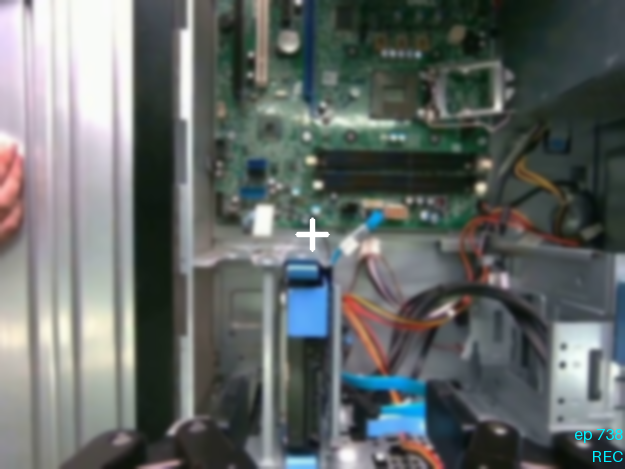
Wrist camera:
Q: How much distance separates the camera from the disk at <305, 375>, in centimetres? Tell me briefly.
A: The depth of the disk at <305, 375> is 21.2 cm.
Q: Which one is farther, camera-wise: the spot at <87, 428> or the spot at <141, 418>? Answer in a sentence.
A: Of the spot at <87, 428> and the spot at <141, 418>, the more distant from the viewpoint is the spot at <87, 428>.
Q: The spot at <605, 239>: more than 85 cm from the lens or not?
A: no
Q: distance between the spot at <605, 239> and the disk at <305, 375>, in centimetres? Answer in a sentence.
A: Taking depth into account, the spot at <605, 239> and the disk at <305, 375> are 31.0 cm apart.
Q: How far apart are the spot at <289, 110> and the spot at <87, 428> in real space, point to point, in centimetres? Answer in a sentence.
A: Between the spot at <289, 110> and the spot at <87, 428>, the distance is 35.1 cm.
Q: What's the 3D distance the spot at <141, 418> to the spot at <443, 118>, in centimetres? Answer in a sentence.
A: From the spot at <141, 418> to the spot at <443, 118> it is 31.4 cm.
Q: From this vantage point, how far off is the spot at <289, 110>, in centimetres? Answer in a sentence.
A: The spot at <289, 110> has a depth from the camera of 34.0 cm.
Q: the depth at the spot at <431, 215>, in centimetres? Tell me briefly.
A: The spot at <431, 215> sits 34.5 cm from the camera.
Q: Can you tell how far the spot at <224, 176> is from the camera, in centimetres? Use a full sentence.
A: The distance between the camera and the spot at <224, 176> comes out to 33.7 cm.
